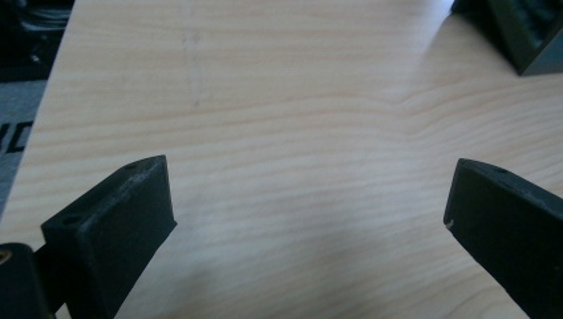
<question>How much distance separates the camera from point (252, 281)? Use a full sentence.</question>
<answer>The distance between the lens and point (252, 281) is 11.4 cm.</answer>
<question>Estimate the distance from the camera to point (392, 290). Use a full sentence.</question>
<answer>The photo places point (392, 290) at a depth of 11.8 cm.</answer>
<question>Determine whether point (393, 291) is positioned farther from the camera than point (522, 164).</question>
<answer>no</answer>
<question>Which of these is closer to the viewer: point (468, 193) or point (177, 270)? Use a full sentence.</question>
<answer>Of point (468, 193) and point (177, 270), the lower depth value goes to point (468, 193).</answer>
<question>From where this photo was taken, how far away is point (205, 39)? Use a full sentence.</question>
<answer>In this image, the depth of point (205, 39) is roughly 20.4 cm.</answer>
